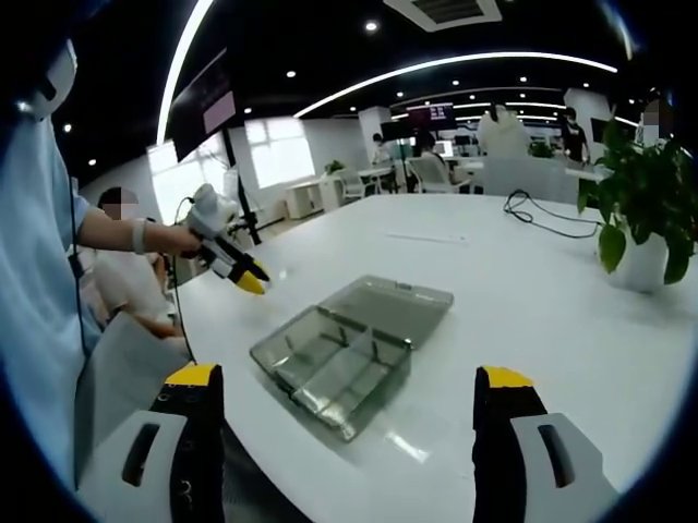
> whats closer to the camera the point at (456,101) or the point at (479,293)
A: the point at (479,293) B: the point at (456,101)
A
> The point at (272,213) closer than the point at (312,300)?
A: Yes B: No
B
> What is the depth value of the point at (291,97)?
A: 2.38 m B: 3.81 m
B
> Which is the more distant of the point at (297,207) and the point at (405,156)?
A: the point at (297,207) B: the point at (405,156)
A
